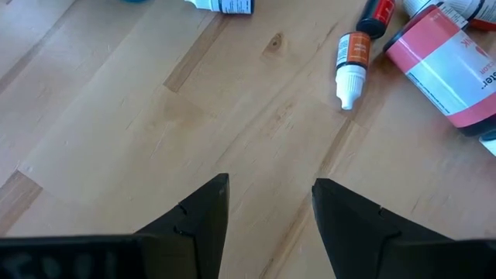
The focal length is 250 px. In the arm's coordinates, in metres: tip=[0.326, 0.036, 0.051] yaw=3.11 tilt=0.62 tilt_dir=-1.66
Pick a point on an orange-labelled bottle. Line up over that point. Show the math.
Orange-labelled bottle: at (354, 67)
Where the gripper would land: (263, 193)
Error right in the picture: about 0.054 m
Error up in the picture: about 0.074 m
Picture right, in the arm's axes = (cos(yaw), sin(yaw)) = (cos(3.11), sin(3.11)) = (-1.000, 0.032)
Picture up, in the arm's axes = (-sin(yaw), cos(yaw)) = (-0.032, -1.000)
Move = error right * picture right + error up * picture up = 0.054 * (-1.000, 0.032) + 0.074 * (-0.032, -1.000) = (-0.056, -0.072) m
Goal = tip + move = (0.326, 0.036) + (-0.056, -0.072) = (0.270, -0.036) m
Distance to move = sqrt((-0.056)^2 + (-0.072)^2) = 0.091 m
Lined up to begin with (within 0.02 m)? 0.091 >= 0.02, so no
